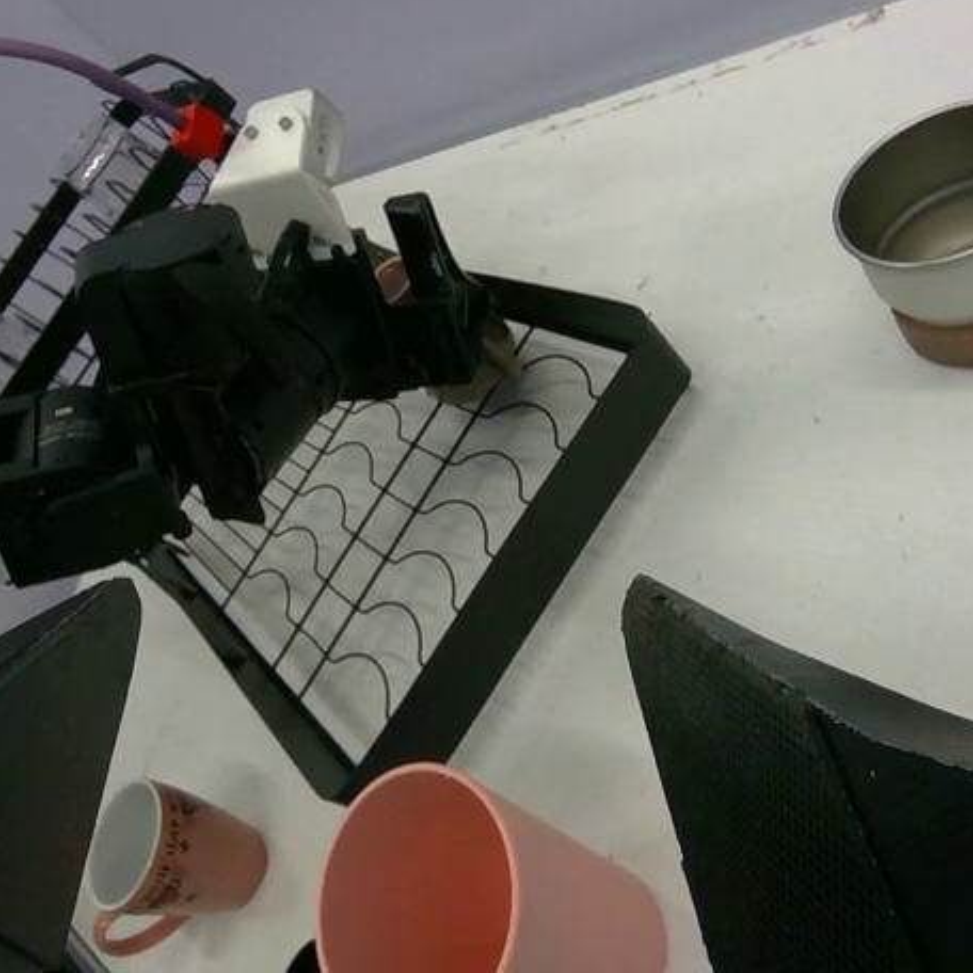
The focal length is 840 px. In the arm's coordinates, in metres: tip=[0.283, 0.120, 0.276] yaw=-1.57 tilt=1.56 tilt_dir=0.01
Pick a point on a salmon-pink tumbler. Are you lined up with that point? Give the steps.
Salmon-pink tumbler: pixel (444, 878)
Spot straight below the gripper: (861, 863)
Gap right in the picture: about -0.134 m
Gap up in the picture: about 0.003 m
Picture right, in the arm's axes = (cos(yaw), sin(yaw)) = (cos(-1.57), sin(-1.57)) = (0.001, -1.000)
Picture up, in the arm's axes = (-sin(yaw), cos(yaw)) = (1.000, 0.001)
Move = gap right * picture right + gap up * picture up = -0.134 * (0.001, -1.000) + 0.003 * (1.000, 0.001) = (0.003, 0.134) m
Goal = tip + move = (0.283, 0.120) + (0.003, 0.134) = (0.286, 0.254) m
Distance to move = sqrt(0.003^2 + 0.134^2) = 0.134 m
Lined up (within 0.02 m)? 0.134 >= 0.02, so no
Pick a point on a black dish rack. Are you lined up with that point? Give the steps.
Black dish rack: pixel (370, 619)
Spot straight below the gripper: (861, 863)
Gap right in the picture: about -0.219 m
Gap up in the picture: about 0.169 m
Picture right, in the arm's axes = (cos(yaw), sin(yaw)) = (cos(-1.57), sin(-1.57)) = (0.001, -1.000)
Picture up, in the arm's axes = (-sin(yaw), cos(yaw)) = (1.000, 0.001)
Move = gap right * picture right + gap up * picture up = -0.219 * (0.001, -1.000) + 0.169 * (1.000, 0.001) = (0.169, 0.219) m
Goal = tip + move = (0.283, 0.120) + (0.169, 0.219) = (0.452, 0.339) m
Distance to move = sqrt(0.169^2 + 0.219^2) = 0.277 m
Lined up (within 0.02 m)? 0.277 >= 0.02, so no
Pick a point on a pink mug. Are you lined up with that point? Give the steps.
Pink mug: pixel (169, 856)
Spot straight below the gripper: (861, 863)
Gap right in the picture: about -0.314 m
Gap up in the picture: about 0.040 m
Picture right, in the arm's axes = (cos(yaw), sin(yaw)) = (cos(-1.57), sin(-1.57)) = (0.001, -1.000)
Picture up, in the arm's axes = (-sin(yaw), cos(yaw)) = (1.000, 0.001)
Move = gap right * picture right + gap up * picture up = -0.314 * (0.001, -1.000) + 0.040 * (1.000, 0.001) = (0.040, 0.314) m
Goal = tip + move = (0.283, 0.120) + (0.040, 0.314) = (0.323, 0.434) m
Distance to move = sqrt(0.040^2 + 0.314^2) = 0.317 m
Lined up (within 0.02 m)? 0.317 >= 0.02, so no
